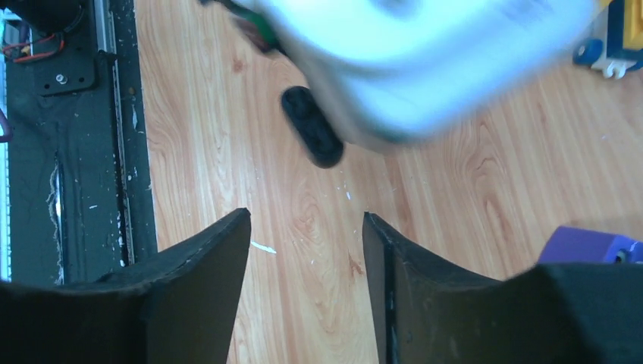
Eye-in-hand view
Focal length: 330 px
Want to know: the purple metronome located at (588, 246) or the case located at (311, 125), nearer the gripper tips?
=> the case
